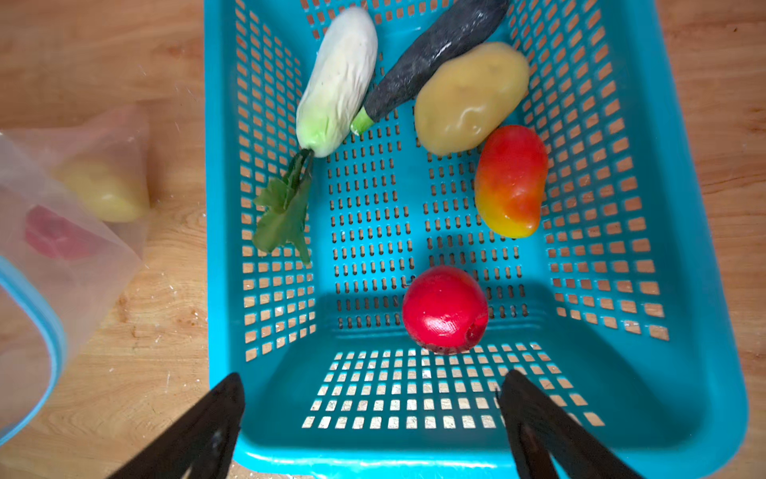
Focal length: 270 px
Input: Which is nearer to the fingers' tips: the leafy vegetable at column 283, row 196 or the eggplant at column 472, row 18?
Output: The leafy vegetable.
Input: How far is the fruit at column 445, row 311 displaced sideways from the gripper fingers?
Output: 5.0 centimetres right.
Input: If the hand keeps moving straight where it points, how far until the fingertips are level with the fruit at column 445, row 311?
Output: About 7.8 centimetres.
